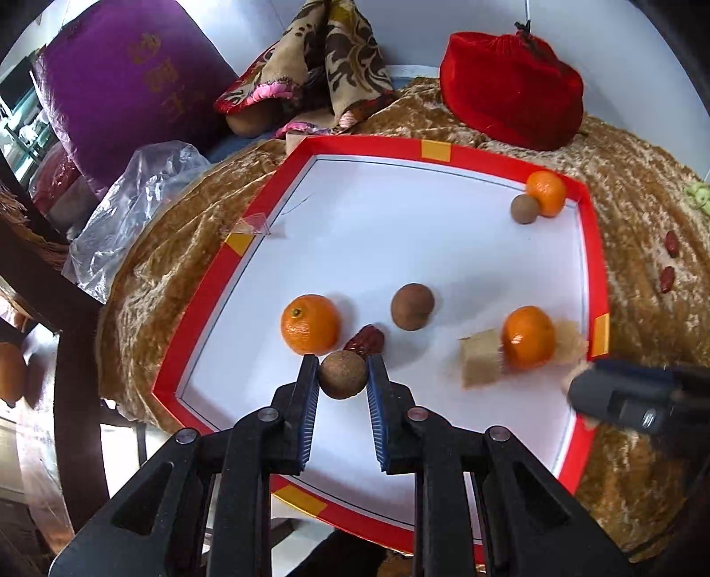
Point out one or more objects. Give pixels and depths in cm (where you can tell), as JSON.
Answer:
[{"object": "round brown longan", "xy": [343, 374], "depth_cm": 10.6}, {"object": "gold-brown cloth", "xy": [643, 213]}, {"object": "purple cushion", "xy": [128, 89]}, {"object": "red velvet pouch", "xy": [514, 84]}, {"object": "red-rimmed white tray", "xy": [594, 249]}, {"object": "red date", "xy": [364, 342], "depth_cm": 14.4}]

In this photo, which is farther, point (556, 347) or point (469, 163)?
point (469, 163)

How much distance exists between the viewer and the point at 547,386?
0.117 metres

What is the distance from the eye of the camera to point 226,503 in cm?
4.4

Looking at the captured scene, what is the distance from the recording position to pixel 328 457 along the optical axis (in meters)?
0.133

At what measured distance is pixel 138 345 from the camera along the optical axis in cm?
19.4

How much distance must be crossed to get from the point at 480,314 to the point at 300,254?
0.429 ft

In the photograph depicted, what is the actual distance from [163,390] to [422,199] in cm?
24.0

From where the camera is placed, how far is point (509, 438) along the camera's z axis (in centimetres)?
6.1

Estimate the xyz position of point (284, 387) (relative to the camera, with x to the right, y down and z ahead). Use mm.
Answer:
(-21, 36, 96)

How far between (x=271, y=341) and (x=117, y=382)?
0.205 metres

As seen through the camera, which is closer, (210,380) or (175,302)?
(210,380)

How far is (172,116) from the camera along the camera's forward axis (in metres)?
0.245

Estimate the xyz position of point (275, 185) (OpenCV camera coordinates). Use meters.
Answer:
(-0.056, -0.091, 0.219)

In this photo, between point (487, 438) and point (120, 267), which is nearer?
point (487, 438)

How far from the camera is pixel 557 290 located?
139 mm

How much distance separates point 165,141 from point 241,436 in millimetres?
361

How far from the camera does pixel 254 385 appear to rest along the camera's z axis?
0.163 m
